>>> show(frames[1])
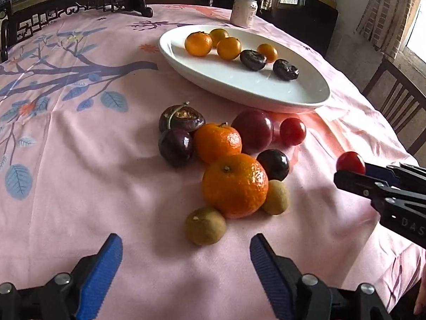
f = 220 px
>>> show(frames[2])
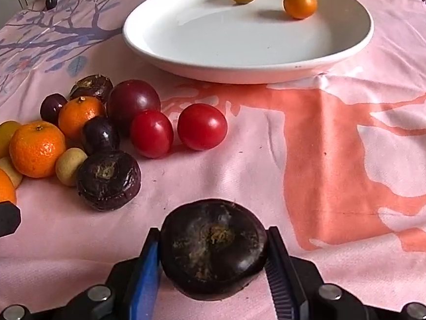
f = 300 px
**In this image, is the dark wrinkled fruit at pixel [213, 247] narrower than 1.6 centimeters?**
no

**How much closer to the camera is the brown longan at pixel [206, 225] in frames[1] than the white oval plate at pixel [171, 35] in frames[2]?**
17.9 centimeters

